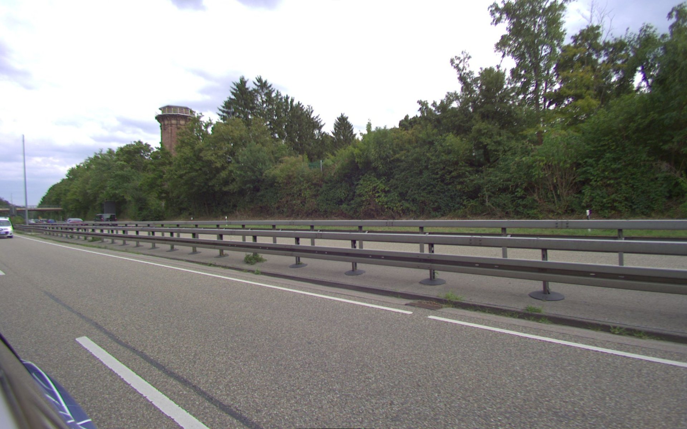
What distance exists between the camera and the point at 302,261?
9.77 metres

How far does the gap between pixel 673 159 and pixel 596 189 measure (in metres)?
4.78

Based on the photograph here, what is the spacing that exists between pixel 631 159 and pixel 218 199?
43470 mm

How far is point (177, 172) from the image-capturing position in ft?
148

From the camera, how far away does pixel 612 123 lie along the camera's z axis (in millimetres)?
18306

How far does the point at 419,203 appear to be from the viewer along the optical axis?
85.5ft

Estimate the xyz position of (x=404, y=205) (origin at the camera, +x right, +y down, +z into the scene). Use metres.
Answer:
(4.91, -0.58, 26.41)

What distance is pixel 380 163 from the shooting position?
28.1 meters

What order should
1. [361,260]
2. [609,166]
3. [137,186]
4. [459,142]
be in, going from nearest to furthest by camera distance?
1. [361,260]
2. [609,166]
3. [459,142]
4. [137,186]

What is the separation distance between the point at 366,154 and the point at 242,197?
70.0 feet

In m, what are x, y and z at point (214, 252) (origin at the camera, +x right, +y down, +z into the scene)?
(-4.70, 1.43, 13.54)

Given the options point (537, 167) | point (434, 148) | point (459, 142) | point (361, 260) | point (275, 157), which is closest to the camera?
point (361, 260)

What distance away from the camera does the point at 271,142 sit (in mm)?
45858

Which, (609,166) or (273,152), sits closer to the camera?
(609,166)

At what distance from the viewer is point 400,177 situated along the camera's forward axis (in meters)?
27.1

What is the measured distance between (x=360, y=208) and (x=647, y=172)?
58.7 feet

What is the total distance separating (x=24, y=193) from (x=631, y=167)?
71.8 meters

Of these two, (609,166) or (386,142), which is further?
(386,142)

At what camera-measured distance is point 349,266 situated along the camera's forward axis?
359 inches

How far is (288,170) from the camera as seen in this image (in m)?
36.2

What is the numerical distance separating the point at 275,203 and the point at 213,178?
11.8 meters

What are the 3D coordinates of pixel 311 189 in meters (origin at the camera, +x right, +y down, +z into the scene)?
(-2.64, -2.28, 34.75)

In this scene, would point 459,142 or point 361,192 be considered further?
point 361,192
